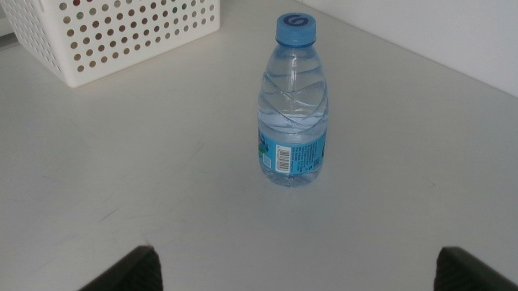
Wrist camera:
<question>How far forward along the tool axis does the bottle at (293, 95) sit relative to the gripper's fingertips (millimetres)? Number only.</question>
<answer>277</answer>
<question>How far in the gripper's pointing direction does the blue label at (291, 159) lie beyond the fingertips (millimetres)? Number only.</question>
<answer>298</answer>
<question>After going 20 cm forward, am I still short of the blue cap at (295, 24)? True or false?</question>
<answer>true</answer>
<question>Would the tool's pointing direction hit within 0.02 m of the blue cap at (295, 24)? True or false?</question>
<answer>false</answer>
